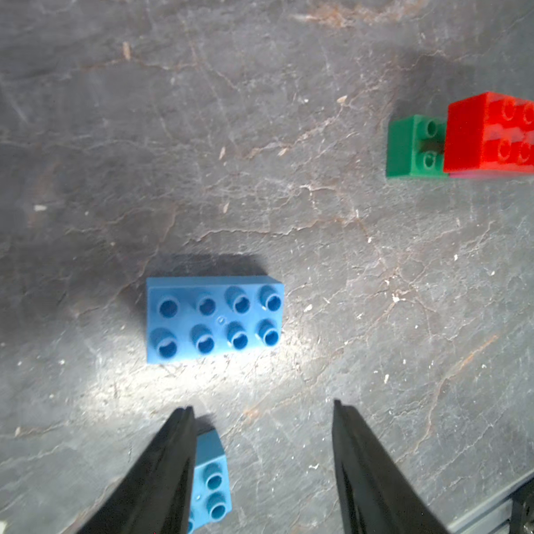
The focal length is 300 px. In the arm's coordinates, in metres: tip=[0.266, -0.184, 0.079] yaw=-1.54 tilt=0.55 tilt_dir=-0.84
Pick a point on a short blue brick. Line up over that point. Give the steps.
Short blue brick: pixel (212, 480)
Going straight down, the gripper lands at: (205, 348)
Gap right in the picture ≈ -0.003 m
Gap up in the picture ≈ -0.056 m
Picture right, in the arm's axes = (cos(yaw), sin(yaw)) = (cos(-1.54), sin(-1.54)) = (0.031, -1.000)
Picture up, in the arm's axes = (-sin(yaw), cos(yaw)) = (1.000, 0.031)
Move = gap right × picture right + gap up × picture up = -0.003 × (0.031, -1.000) + (-0.056) × (1.000, 0.031) = (-0.056, 0.001) m
New position = tip + move = (0.266, -0.184) + (-0.056, 0.001) = (0.210, -0.183) m
Distance to move = √((-0.056)² + 0.001²) = 0.056 m
Lined up before moving (within 0.02 m)? 0.056 ≥ 0.02, so no
